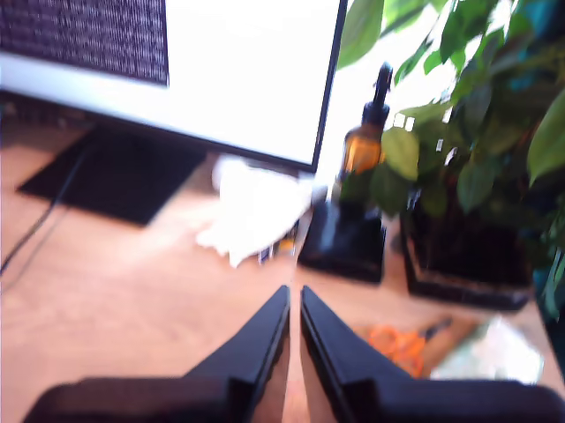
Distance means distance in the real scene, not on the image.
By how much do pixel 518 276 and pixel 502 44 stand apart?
240mm

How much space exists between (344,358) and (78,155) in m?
0.590

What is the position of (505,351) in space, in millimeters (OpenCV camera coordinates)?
(203, 131, 378)

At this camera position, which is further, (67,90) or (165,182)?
(165,182)

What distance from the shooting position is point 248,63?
0.361 m

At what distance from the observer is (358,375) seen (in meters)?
0.078

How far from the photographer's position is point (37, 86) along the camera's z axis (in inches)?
17.45

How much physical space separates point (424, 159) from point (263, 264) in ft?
0.693

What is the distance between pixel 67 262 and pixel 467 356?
416mm

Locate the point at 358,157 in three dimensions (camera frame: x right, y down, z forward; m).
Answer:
(0.083, -0.064, 0.470)

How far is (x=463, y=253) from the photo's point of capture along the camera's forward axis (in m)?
0.478

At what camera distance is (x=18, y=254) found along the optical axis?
0.440 m

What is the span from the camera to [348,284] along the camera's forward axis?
1.469 ft

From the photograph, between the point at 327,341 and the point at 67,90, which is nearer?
the point at 327,341

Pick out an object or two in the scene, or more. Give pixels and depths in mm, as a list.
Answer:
- brown bottle (366,142): 465 mm

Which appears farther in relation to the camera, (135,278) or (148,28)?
(135,278)

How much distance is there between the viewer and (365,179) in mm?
480

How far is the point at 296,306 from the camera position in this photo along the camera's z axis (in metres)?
0.419
